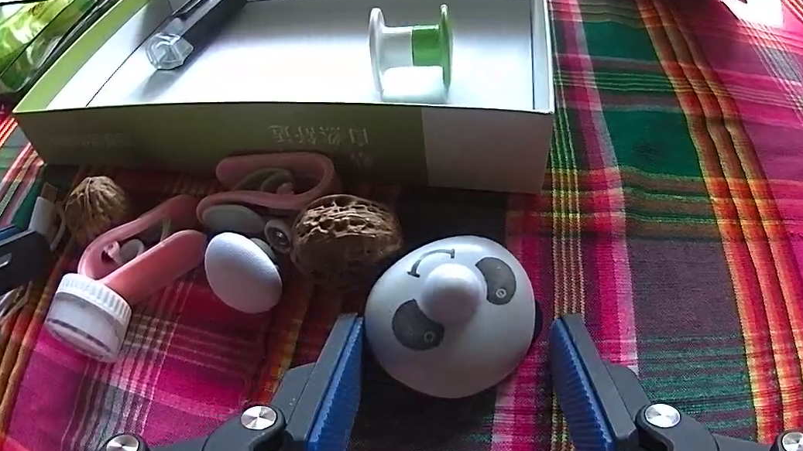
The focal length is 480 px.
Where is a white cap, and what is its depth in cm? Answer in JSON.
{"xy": [90, 316], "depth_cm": 10.7}
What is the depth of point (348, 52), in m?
0.212
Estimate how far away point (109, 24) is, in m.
0.207
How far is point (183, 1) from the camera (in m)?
0.256
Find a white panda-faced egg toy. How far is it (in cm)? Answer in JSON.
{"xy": [451, 313], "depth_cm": 10.4}
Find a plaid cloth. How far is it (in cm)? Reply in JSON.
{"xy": [756, 222], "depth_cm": 14.8}
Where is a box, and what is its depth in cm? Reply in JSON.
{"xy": [287, 79], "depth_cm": 20.2}
